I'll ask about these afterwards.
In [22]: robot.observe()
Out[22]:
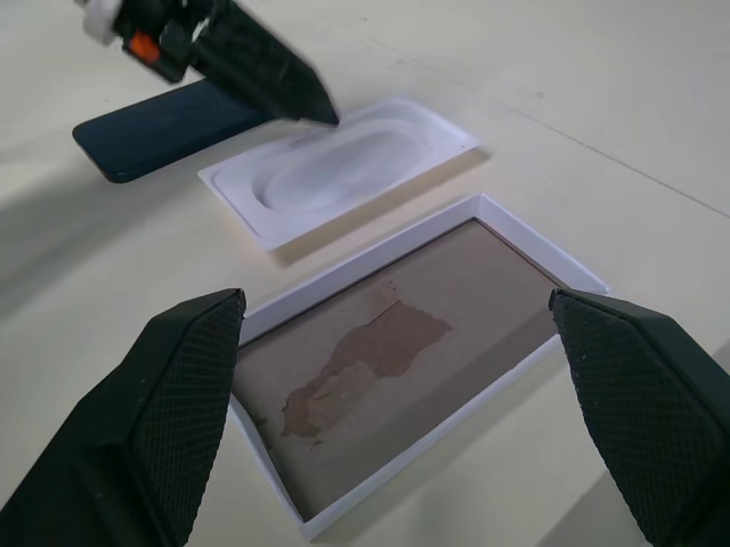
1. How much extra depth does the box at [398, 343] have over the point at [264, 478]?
~3.6 cm
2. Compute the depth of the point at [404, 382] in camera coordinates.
~18.8 cm
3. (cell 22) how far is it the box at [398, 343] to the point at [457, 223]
~8.2 cm
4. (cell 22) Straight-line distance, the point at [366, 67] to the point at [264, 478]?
~32.0 cm
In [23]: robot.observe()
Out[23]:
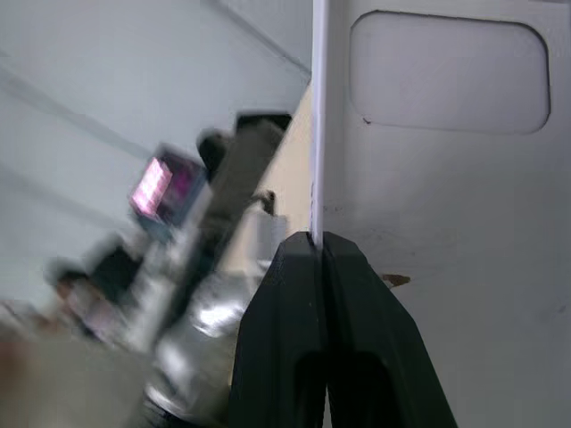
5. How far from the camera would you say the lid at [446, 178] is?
~11.3 cm
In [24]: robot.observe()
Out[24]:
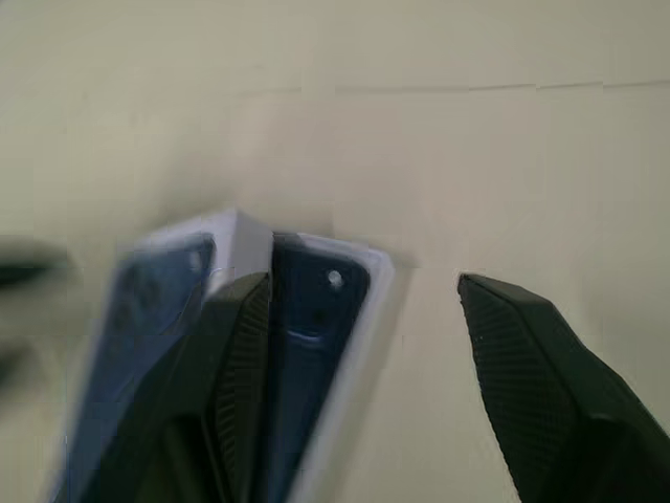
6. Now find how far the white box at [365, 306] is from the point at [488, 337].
~9.4 cm
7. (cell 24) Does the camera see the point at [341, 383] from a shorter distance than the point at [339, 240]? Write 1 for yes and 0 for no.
1
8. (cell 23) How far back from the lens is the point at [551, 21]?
~12.4 cm
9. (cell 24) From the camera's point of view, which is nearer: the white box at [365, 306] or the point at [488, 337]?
The point at [488, 337]
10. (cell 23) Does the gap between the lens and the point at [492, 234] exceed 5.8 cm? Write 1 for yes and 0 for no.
1
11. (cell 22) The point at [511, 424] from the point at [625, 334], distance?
~10.9 cm
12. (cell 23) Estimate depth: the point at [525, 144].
~11.6 cm
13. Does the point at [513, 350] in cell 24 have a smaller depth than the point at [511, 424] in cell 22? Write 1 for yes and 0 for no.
1
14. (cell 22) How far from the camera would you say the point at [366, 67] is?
~36.8 cm
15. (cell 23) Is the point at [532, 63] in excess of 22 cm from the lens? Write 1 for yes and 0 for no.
0
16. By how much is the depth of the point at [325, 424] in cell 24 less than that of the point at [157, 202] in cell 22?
11.4 cm
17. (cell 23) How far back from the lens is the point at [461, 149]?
~11.4 cm
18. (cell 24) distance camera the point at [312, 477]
~15.3 cm
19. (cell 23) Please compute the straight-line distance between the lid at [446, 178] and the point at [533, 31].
~6.6 cm
